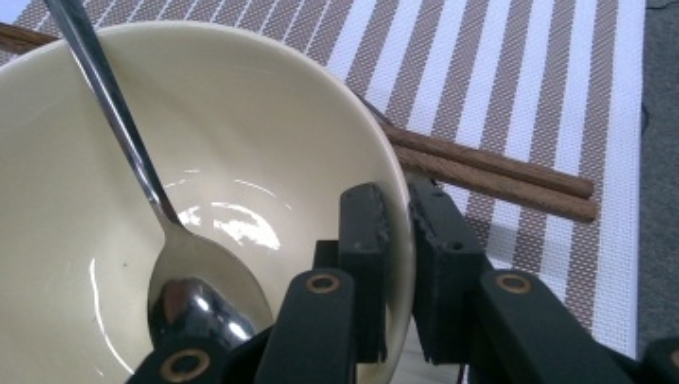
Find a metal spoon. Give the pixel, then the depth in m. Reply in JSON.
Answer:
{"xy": [197, 269], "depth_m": 0.135}

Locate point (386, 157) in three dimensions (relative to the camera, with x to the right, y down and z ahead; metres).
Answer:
(0.011, -0.008, 0.097)

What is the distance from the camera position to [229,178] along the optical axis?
0.15 m

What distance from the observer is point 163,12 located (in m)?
0.21

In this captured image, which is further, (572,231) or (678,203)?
(678,203)

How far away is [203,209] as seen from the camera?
0.15 metres

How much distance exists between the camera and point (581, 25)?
0.21 m

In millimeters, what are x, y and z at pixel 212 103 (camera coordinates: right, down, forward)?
(-39, -28, 129)

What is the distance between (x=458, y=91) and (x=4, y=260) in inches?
7.10

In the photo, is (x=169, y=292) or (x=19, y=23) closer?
(x=169, y=292)

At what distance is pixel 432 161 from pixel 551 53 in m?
0.12

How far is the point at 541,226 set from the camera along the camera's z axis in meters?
0.17

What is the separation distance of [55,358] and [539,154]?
0.19 metres

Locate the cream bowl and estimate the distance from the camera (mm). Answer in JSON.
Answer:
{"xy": [74, 207], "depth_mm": 128}

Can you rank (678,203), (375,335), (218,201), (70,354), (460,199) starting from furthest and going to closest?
(678,203), (460,199), (218,201), (70,354), (375,335)

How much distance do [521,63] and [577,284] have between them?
10.9cm

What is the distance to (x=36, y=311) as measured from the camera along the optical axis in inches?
4.65

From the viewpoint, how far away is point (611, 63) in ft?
0.66

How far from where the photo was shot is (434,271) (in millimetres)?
75
